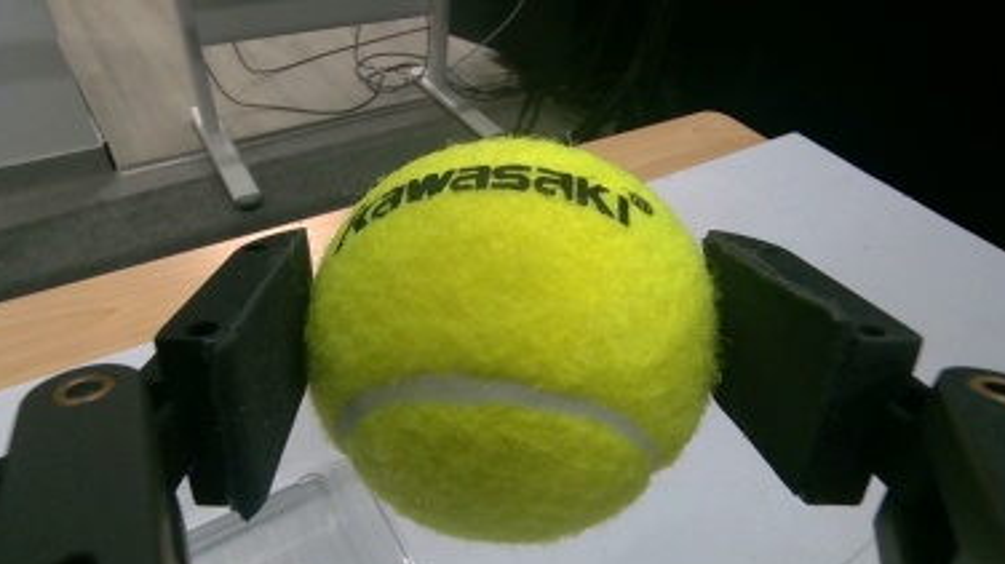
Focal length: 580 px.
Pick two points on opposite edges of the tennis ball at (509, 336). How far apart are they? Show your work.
True span ≈ 6.7 cm
Edges: (366, 480), (654, 193)
Span in pixels = √((654 − 366)² + (480 − 193)²) = 407 px
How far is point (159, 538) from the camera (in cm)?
5.4
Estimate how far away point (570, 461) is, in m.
0.083
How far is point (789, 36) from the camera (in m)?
1.280
